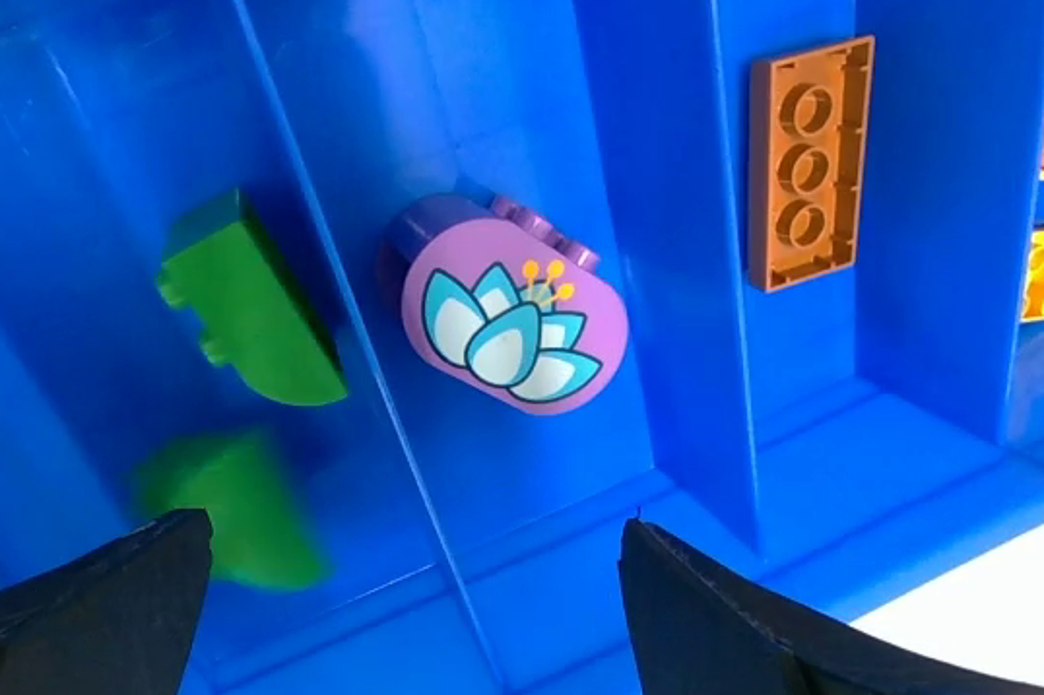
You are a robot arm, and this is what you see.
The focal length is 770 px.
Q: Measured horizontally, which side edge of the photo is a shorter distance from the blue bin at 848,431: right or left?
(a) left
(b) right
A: b
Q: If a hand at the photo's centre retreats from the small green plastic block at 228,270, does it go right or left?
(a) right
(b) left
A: a
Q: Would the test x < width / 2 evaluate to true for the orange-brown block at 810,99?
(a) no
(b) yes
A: a
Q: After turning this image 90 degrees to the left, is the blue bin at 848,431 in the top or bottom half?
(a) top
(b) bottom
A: a
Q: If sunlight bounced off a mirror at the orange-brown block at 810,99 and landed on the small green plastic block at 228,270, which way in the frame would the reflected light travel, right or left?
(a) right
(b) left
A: b
